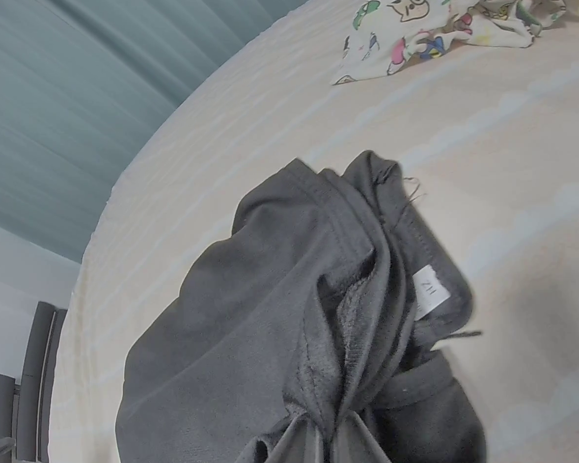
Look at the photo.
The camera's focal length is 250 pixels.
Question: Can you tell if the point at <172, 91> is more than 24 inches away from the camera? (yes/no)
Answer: Yes.

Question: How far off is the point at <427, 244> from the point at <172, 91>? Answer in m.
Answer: 1.600 metres.

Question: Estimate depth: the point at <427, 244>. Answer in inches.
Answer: 4.7 inches.

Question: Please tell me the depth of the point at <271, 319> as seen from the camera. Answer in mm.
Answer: 139 millimetres.

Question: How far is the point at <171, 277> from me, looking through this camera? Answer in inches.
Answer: 11.0 inches.

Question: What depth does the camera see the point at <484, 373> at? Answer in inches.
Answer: 2.9 inches.

